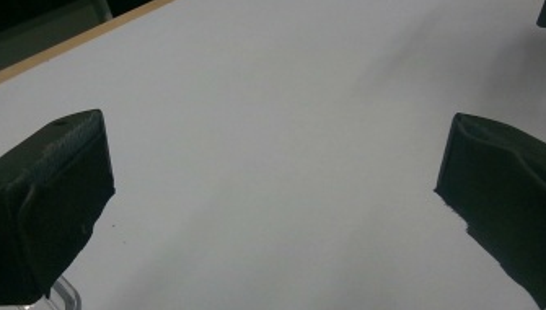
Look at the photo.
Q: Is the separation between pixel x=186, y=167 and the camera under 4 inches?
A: no
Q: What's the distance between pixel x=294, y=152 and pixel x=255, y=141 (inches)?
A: 1.2
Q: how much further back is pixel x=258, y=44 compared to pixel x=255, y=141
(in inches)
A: 4.7
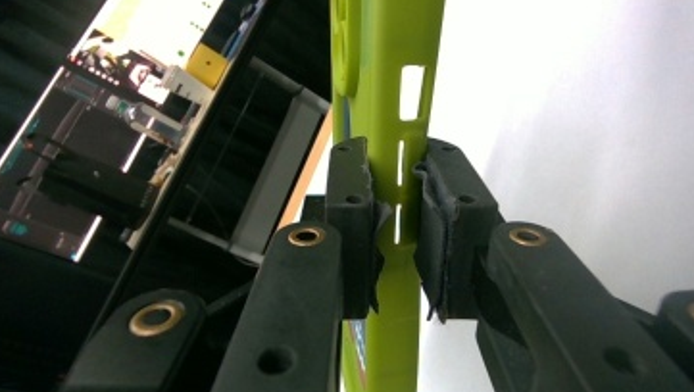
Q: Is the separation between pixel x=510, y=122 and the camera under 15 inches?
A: yes
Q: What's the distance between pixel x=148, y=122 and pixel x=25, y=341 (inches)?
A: 34.5
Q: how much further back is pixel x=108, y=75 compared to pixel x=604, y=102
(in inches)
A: 52.3
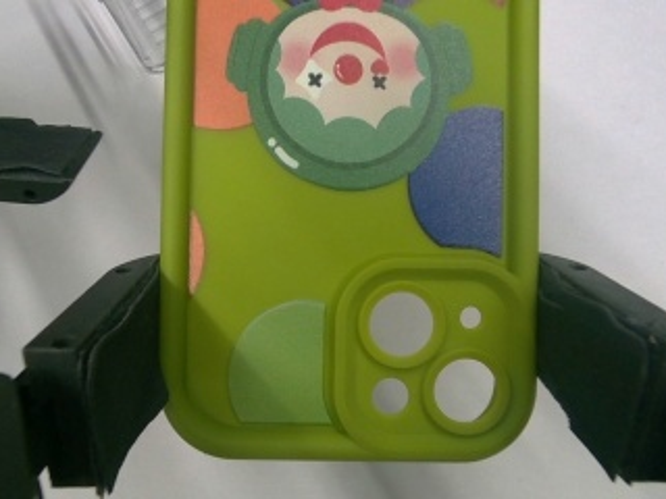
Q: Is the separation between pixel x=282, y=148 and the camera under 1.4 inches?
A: no
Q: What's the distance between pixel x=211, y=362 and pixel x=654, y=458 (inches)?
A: 2.7
